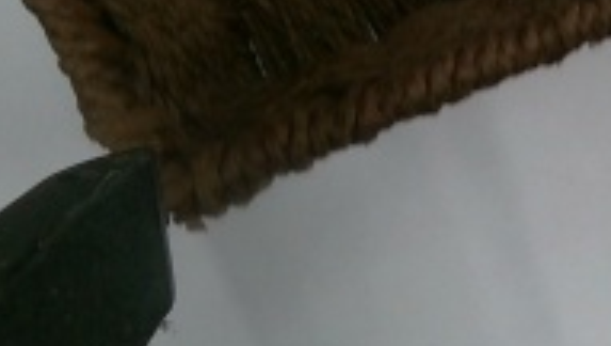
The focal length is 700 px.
Give me the depth of the spot at pixel (391,232). -> about 24.1 centimeters
In this image, is the spot at pixel (257,325) over 20 centimeters away from the camera? Reply YES or NO. -> YES
Now find how far the spot at pixel (526,206) is from the spot at pixel (257,325). -> about 10.2 centimeters
What's the distance from my viewpoint to the spot at pixel (417,344)? -> about 25.0 centimeters
Say the depth of the spot at pixel (526,206). -> about 23.2 centimeters
The spot at pixel (583,331) is how far from the camera? -> about 24.0 centimeters
